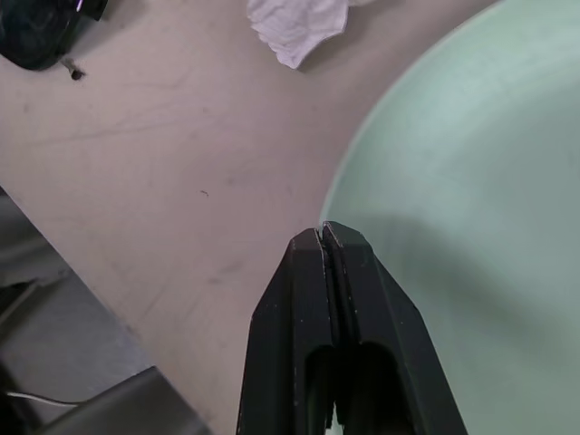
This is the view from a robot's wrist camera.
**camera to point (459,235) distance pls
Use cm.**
Maybe 11 cm.

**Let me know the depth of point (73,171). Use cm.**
16 cm, roughly.

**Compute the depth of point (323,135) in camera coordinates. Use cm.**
Close to 14 cm.

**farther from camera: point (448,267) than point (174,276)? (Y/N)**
N

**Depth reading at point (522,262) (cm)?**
Its depth is about 10 cm.

